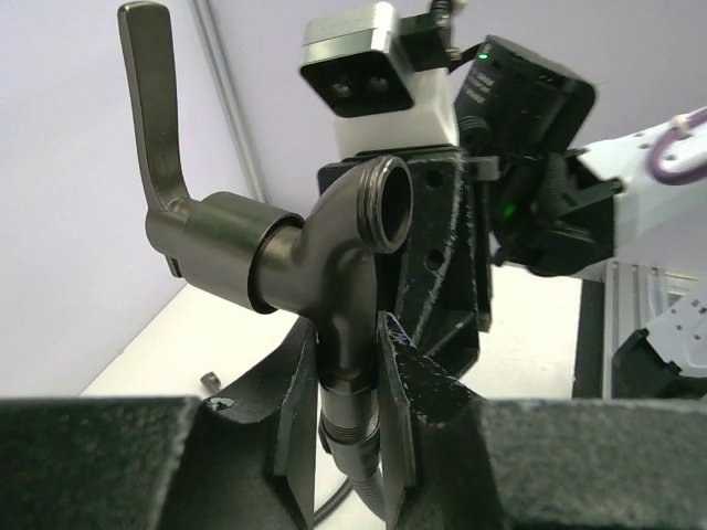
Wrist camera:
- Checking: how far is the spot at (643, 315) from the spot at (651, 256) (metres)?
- 0.123 metres.
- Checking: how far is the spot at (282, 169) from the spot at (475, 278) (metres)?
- 0.795 metres.
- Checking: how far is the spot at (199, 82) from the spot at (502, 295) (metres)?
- 0.662 metres.
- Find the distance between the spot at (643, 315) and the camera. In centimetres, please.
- 66.7 centimetres.
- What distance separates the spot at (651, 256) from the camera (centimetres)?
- 72.7 centimetres.
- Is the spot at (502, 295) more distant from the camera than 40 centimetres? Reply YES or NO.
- YES.
